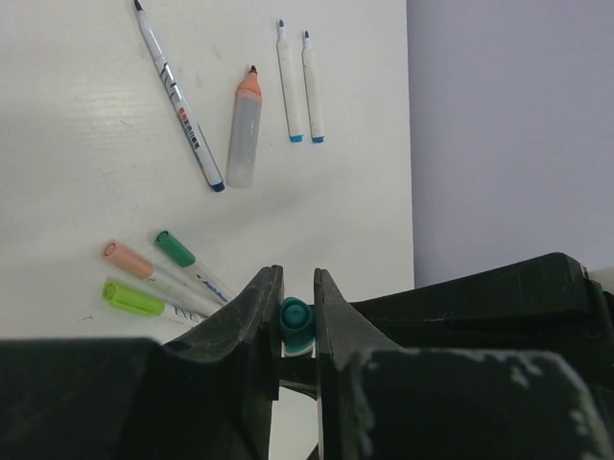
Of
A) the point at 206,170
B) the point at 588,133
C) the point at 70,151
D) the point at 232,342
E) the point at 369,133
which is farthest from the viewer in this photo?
the point at 588,133

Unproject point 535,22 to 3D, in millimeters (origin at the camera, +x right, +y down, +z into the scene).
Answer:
(341, -321, 564)

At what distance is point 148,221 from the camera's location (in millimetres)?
252

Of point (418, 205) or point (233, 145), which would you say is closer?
point (233, 145)

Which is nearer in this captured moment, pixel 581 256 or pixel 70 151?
pixel 70 151

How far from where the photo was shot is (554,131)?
1.946 feet

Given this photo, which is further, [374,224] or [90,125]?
[374,224]

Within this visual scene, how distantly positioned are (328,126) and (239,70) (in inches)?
5.85

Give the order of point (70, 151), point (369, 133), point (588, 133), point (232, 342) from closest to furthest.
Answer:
point (232, 342), point (70, 151), point (369, 133), point (588, 133)

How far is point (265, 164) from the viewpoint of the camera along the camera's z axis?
1.142 feet

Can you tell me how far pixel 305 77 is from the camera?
38.7 cm

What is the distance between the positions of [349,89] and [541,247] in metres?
0.451

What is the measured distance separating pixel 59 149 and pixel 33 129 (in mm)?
15

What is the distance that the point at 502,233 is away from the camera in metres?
0.685

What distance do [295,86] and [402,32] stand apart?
0.338 metres

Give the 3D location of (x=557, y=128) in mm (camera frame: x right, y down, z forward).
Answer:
(391, -166, 588)

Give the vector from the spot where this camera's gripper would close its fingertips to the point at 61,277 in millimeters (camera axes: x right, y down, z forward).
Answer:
(-136, 9, 59)

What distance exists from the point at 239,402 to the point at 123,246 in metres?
0.202

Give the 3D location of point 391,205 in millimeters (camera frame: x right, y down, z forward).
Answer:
(135, -47, 627)

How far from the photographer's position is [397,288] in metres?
0.685

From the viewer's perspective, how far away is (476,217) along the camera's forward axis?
70.3 centimetres

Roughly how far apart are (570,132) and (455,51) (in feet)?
0.750

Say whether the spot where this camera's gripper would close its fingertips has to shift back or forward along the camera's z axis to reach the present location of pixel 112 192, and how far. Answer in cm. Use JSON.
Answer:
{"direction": "forward", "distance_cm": 8.0}

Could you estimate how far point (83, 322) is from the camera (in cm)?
22.1

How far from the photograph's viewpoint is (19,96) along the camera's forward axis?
0.610 ft

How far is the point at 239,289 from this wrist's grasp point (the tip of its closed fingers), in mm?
195

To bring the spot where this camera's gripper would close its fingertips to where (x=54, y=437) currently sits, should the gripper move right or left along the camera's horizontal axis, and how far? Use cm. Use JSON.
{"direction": "left", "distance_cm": 1.6}
